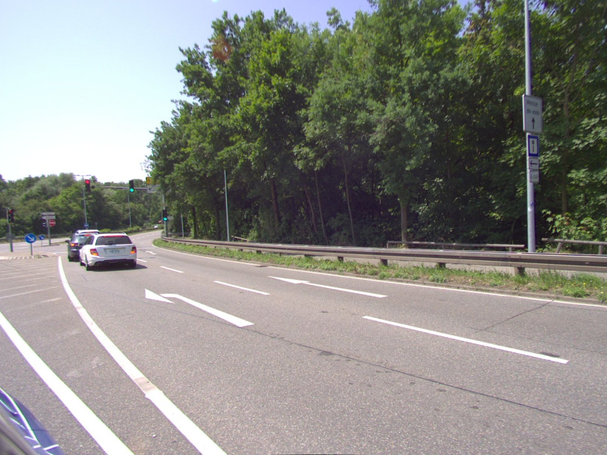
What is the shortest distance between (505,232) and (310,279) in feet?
28.8

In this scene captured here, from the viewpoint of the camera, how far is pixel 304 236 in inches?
809

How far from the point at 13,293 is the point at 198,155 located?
16533 mm

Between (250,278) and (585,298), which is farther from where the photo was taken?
(250,278)

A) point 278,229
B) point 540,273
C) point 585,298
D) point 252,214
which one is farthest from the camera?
point 252,214

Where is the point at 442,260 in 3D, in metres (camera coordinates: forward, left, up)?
(9.57, -3.58, -0.82)

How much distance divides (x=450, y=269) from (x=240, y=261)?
10607mm

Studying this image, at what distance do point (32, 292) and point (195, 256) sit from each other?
13.1 metres

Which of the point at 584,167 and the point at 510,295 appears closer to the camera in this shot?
the point at 510,295

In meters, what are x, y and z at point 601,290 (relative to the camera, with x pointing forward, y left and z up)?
(6.91, -5.62, -1.15)

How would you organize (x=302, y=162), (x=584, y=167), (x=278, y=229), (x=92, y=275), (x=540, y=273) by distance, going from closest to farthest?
(x=540, y=273) → (x=584, y=167) → (x=92, y=275) → (x=302, y=162) → (x=278, y=229)

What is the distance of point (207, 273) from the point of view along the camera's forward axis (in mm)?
13509

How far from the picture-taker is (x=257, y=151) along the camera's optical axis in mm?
17417

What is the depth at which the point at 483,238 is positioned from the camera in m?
15.5

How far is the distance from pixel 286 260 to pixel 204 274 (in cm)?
329

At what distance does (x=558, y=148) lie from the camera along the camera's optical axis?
11120 millimetres

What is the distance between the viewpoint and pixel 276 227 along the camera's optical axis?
23.5 meters

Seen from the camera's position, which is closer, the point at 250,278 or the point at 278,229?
the point at 250,278

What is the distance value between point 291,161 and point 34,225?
277 ft

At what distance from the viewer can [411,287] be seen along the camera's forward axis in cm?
912

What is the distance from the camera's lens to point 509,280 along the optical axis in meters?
8.31

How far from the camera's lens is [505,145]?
13881 mm

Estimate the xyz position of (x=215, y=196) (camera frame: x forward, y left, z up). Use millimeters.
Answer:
(33531, 7713, 2659)
